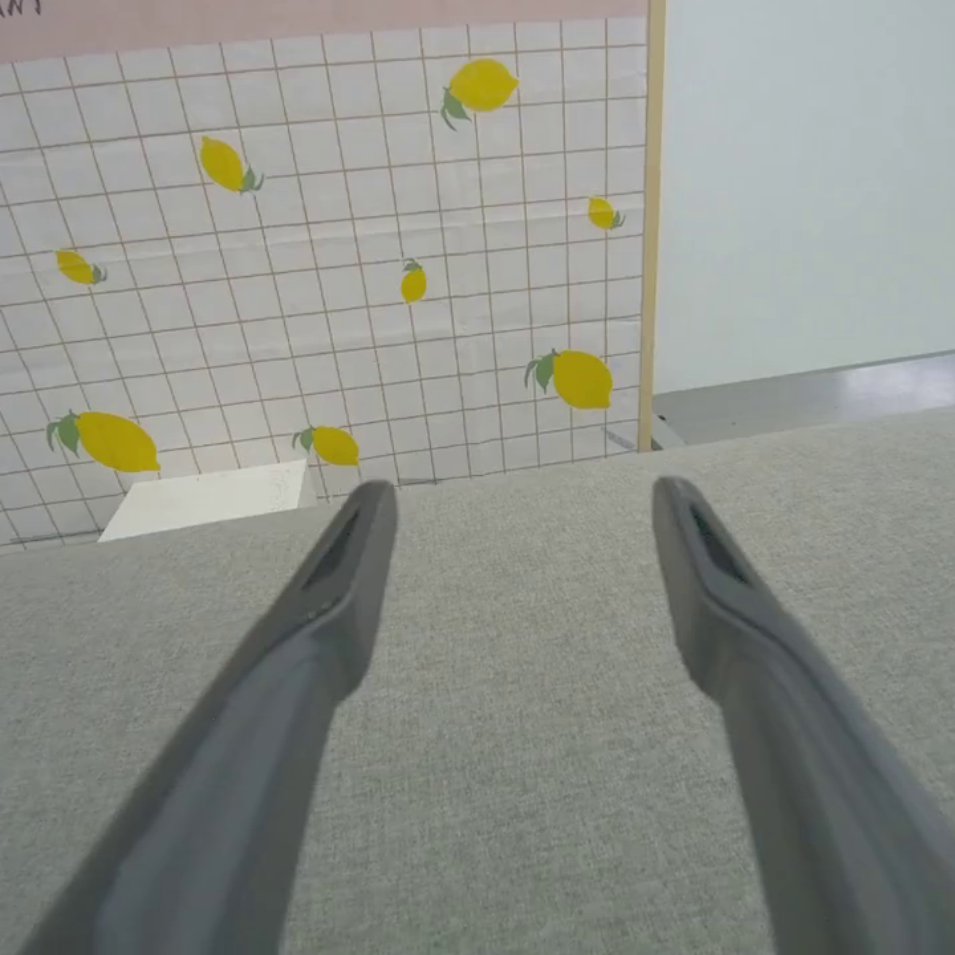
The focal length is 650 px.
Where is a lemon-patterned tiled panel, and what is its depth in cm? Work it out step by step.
Location: (182, 264)
Endpoints: (123, 51), (177, 475)
Span in the image = sqrt((177 - 123)**2 + (475 - 51)**2) = 427 px
Actual span ~ 47.9 cm
Distance = focal length * actual span / span in the image = 650 * 47.9 / 427 = 72.9 cm
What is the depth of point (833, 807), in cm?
6.7
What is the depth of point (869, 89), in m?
0.96
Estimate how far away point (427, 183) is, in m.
0.74
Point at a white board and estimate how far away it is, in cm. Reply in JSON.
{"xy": [925, 174], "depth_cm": 103.8}
